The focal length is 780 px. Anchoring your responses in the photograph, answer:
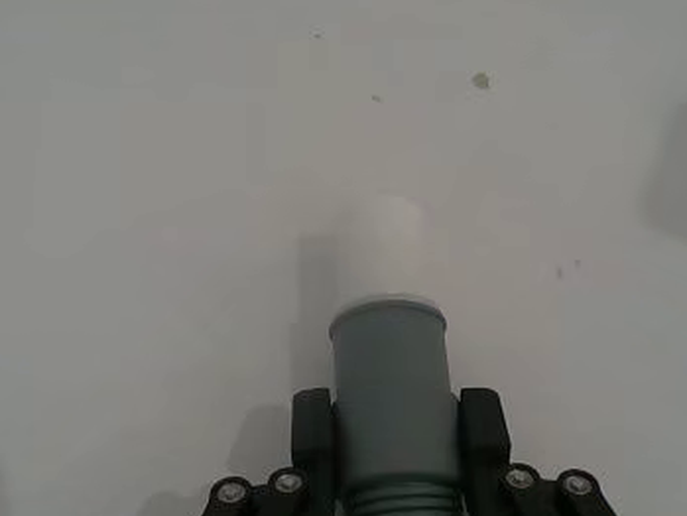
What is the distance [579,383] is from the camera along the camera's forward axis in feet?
0.569

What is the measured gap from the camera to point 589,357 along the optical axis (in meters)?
0.177

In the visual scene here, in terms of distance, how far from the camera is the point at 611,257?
191 millimetres

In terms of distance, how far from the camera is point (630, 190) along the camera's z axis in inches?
7.93

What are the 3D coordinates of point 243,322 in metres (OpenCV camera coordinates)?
(-0.025, 0.016, 0.195)

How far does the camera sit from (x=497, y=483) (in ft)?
0.475

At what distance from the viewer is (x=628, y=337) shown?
7.05 inches

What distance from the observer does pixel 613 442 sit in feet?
0.543

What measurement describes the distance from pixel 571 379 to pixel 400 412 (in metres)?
0.046

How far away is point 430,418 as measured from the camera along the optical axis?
153 millimetres

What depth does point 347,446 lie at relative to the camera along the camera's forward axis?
5.99 inches

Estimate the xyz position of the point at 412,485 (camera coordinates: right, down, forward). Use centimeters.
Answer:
(1.3, 4.4, 14.7)

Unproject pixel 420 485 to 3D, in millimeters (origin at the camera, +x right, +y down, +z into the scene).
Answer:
(15, 44, 147)
